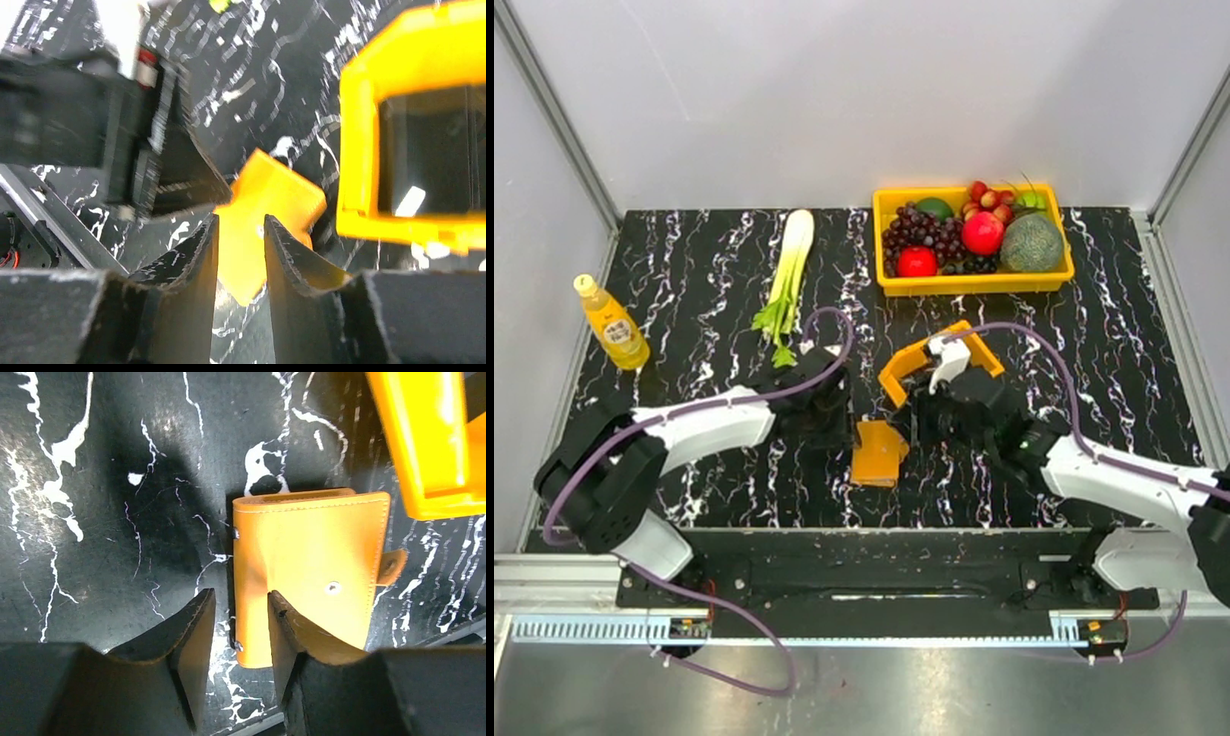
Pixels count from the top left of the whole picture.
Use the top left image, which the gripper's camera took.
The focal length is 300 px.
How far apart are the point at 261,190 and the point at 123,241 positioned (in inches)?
6.87

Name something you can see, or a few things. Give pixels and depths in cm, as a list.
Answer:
- small orange tray [357,152]: 19.6 cm

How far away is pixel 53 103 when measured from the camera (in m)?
0.145

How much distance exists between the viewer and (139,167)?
16.8 cm

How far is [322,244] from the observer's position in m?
0.235

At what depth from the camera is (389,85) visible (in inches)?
8.63

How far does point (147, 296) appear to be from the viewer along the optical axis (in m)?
0.043

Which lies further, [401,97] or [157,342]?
[401,97]

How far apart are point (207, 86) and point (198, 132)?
0.162 feet

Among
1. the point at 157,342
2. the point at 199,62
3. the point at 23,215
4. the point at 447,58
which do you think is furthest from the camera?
the point at 23,215

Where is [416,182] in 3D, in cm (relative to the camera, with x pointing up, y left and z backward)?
(0.2, -12.3, -21.4)

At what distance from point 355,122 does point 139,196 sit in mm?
147

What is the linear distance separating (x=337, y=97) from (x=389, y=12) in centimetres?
8.0

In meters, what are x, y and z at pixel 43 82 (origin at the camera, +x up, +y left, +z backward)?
(0.051, 0.099, -0.144)

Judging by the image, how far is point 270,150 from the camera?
26.5cm

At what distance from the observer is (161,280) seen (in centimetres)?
7.1

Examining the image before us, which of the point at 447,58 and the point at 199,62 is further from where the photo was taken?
the point at 199,62

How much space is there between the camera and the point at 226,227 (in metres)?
0.250
